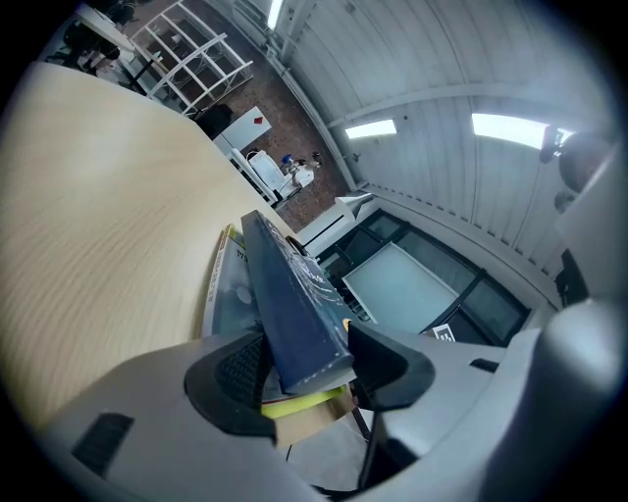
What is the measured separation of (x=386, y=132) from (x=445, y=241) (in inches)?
79.06

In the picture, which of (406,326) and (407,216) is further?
(407,216)

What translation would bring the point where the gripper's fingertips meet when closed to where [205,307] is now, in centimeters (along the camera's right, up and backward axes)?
(-10.6, 0.2, -0.6)

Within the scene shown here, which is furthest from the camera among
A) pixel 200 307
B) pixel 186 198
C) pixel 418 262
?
pixel 418 262

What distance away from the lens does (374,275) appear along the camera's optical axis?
2575 millimetres

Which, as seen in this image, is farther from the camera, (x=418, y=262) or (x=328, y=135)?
(x=328, y=135)

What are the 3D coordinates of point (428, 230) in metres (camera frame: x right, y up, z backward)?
(2.179, 0.396, -2.360)

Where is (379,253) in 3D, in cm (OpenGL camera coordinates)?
(132.4, -3.0, -278.1)

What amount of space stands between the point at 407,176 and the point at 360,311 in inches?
100.90

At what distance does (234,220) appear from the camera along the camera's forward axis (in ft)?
1.023

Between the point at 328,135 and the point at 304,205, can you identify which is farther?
the point at 304,205

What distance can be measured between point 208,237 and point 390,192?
3.703 meters

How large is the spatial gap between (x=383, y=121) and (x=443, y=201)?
1554 mm

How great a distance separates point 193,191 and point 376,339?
0.340 m

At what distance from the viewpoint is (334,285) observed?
2943mm

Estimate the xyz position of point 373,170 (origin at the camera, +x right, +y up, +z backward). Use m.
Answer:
(1.433, 1.920, -3.076)

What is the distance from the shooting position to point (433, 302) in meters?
1.743

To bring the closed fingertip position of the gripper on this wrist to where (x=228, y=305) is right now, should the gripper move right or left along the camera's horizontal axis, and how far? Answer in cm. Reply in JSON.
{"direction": "left", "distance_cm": 8.8}

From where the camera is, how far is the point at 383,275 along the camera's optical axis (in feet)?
8.119

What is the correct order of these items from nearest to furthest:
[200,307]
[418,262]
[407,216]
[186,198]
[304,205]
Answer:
[200,307] → [186,198] → [418,262] → [407,216] → [304,205]

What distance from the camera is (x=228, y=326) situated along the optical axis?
11.1cm

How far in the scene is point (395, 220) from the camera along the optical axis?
3047 millimetres

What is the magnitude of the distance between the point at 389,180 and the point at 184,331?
3661mm

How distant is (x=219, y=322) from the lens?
0.107 meters

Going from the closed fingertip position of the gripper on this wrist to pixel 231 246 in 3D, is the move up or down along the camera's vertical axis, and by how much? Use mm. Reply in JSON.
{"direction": "up", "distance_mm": 61}

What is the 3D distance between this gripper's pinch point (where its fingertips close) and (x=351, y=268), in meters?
2.895

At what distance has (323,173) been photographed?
3.672 meters
